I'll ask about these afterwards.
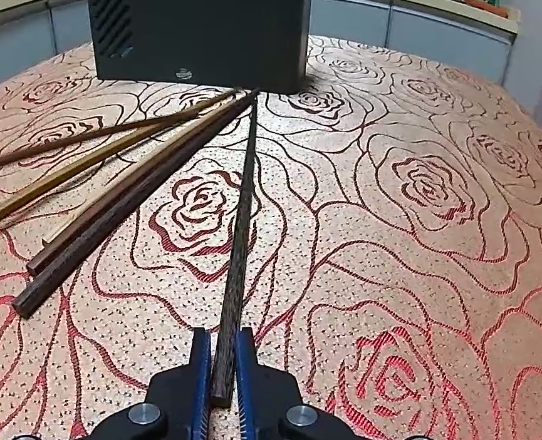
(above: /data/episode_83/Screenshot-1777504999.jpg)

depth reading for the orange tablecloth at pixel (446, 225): 19.9 centimeters.
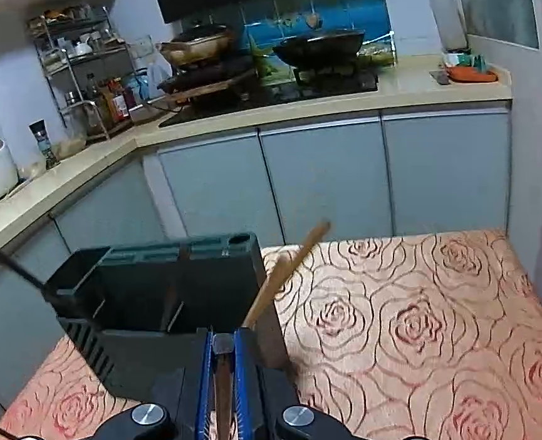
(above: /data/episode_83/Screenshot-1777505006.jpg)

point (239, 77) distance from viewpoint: 128.6 centimeters.
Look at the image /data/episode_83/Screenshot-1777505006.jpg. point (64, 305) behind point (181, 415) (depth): 24.9 centimeters.
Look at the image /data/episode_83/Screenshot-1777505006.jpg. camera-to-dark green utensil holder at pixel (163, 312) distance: 34.5 centimeters.
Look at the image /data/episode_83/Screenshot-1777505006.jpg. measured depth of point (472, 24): 113.5 centimeters.
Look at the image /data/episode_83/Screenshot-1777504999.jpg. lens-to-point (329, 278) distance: 16.0 centimeters.
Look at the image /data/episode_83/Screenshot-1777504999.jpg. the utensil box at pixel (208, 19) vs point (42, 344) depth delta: 18.3 centimeters.
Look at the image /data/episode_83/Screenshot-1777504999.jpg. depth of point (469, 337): 14.0 centimeters.
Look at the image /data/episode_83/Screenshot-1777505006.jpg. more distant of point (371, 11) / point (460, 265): Point (371, 11).
